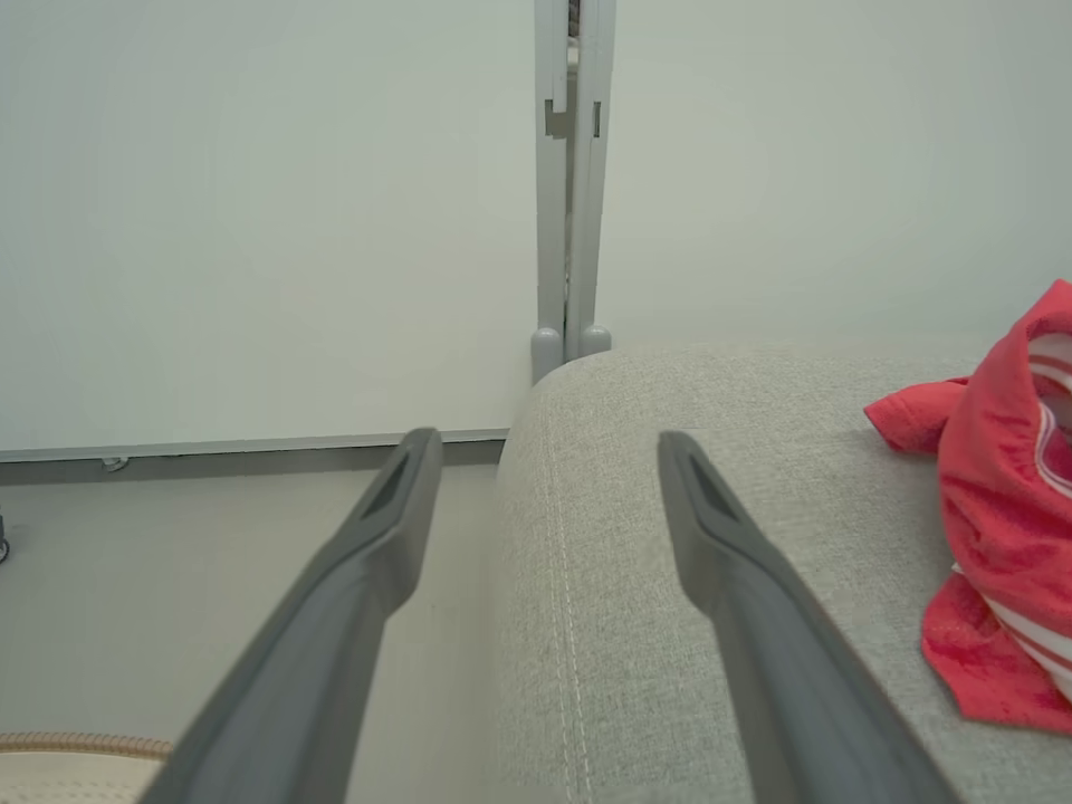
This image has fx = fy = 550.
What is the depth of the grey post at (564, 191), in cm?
63.2
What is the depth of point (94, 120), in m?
0.557
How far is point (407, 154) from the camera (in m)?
0.597
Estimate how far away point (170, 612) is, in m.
0.633
